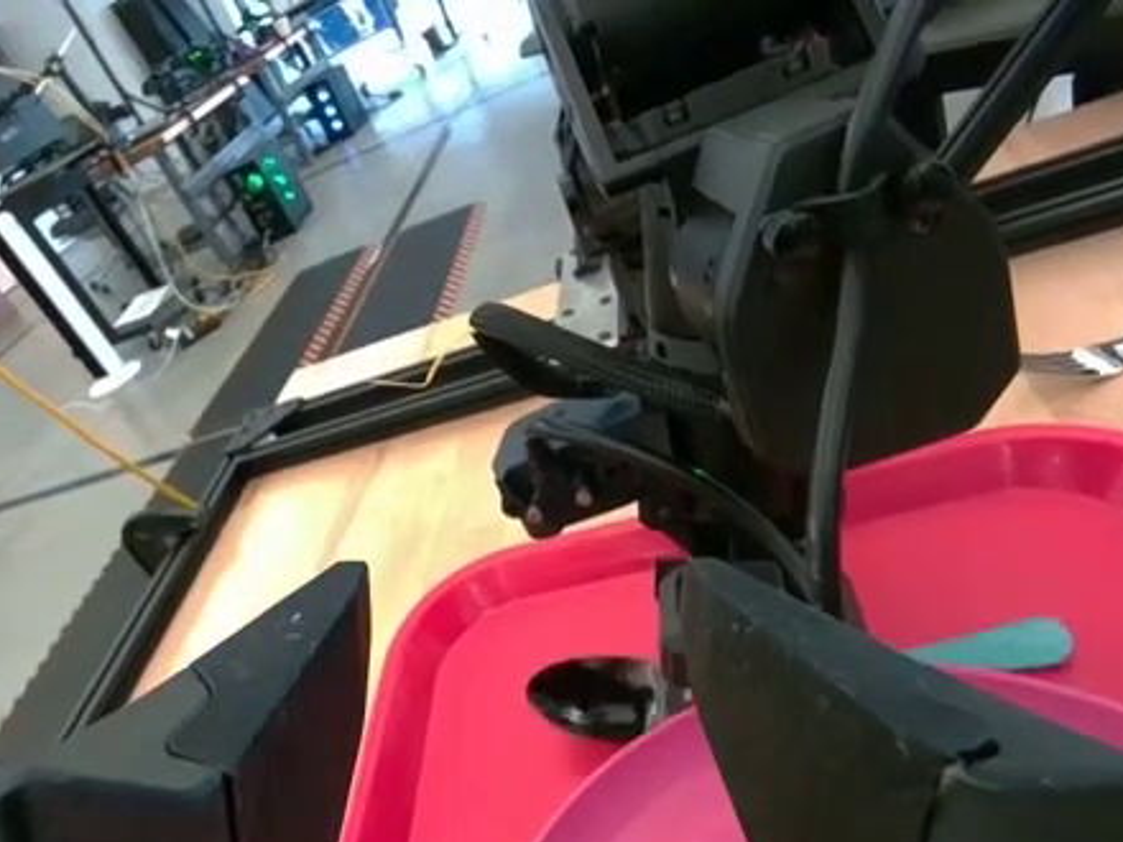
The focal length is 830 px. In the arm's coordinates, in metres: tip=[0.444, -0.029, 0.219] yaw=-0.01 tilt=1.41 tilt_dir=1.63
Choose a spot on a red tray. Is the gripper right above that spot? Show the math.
Red tray: at (1068, 524)
Spot straight below the gripper: below the picture
Offset right in the picture ≈ 0.172 m
Offset up in the picture ≈ 0.193 m
Picture right, in the arm's axes = (cos(yaw), sin(yaw)) = (cos(-0.01), sin(-0.01)) = (1.000, -0.010)
Picture up, in the arm's axes = (-sin(yaw), cos(yaw)) = (0.010, 1.000)
Move = offset right × picture right + offset up × picture up = 0.172 × (1.000, -0.010) + 0.193 × (0.010, 1.000) = (0.174, 0.191) m
Goal = tip + move = (0.444, -0.029) + (0.174, 0.191) = (0.618, 0.162) m
Distance to move = √(0.174² + 0.191²) = 0.258 m
Lined up (within 0.02 m)? 0.258 ≥ 0.02, so no
